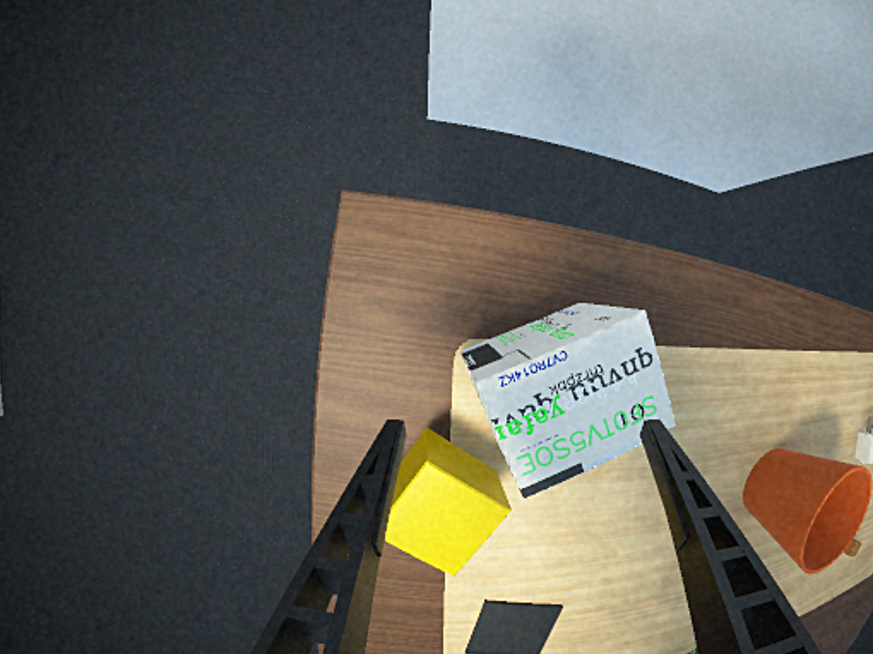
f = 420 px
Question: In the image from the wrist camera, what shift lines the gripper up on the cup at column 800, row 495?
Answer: right by 19.6 cm, down by 12.0 cm

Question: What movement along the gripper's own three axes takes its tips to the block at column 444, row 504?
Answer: left by 3.1 cm, down by 8.4 cm, forward by 3.3 cm

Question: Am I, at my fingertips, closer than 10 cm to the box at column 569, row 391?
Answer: yes

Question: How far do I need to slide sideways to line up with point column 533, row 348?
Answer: right by 0.7 cm

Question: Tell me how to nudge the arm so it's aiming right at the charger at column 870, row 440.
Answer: right by 35.2 cm, down by 14.9 cm

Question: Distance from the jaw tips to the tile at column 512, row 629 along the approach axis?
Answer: 2.0 cm

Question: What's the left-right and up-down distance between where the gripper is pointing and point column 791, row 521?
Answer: right by 19.0 cm, down by 13.3 cm

